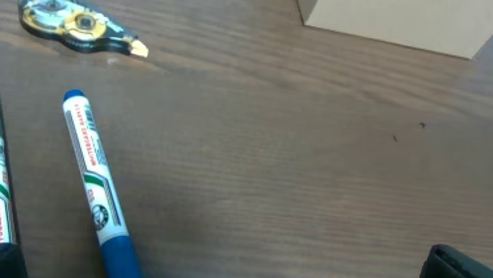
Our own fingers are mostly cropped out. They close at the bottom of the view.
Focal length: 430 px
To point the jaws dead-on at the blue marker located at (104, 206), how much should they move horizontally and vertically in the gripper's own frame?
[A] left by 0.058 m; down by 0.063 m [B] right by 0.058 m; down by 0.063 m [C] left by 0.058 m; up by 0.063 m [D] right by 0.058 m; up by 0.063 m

A

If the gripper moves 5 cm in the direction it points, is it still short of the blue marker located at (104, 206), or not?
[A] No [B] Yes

B

